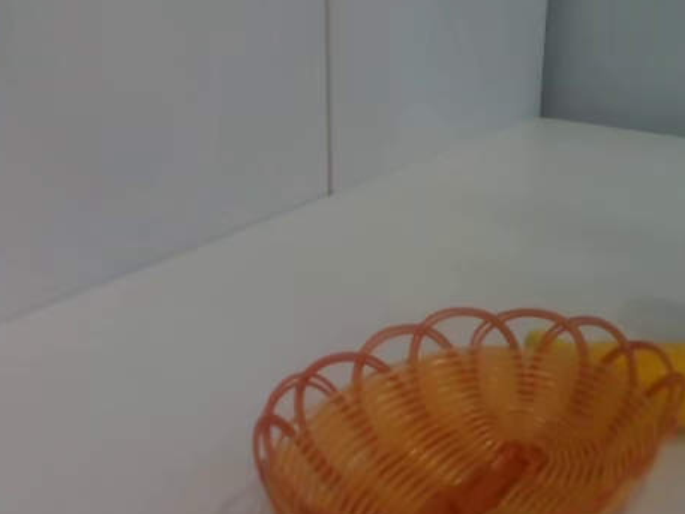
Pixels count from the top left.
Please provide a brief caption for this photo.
Orange woven basket on a white surface
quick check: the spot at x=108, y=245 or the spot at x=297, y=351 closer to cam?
The spot at x=297, y=351
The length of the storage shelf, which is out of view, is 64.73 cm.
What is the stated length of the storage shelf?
The stated length of the storage shelf is 64.73 cm.
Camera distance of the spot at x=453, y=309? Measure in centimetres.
51.8 cm
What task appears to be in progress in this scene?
The task is not certain, but it may involve placing a yellow object into the basket.
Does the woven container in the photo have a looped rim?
Yes, its rim is formed of a series of loops.
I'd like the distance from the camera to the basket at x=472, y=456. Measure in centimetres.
38.1 cm
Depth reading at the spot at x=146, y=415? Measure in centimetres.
43.3 cm
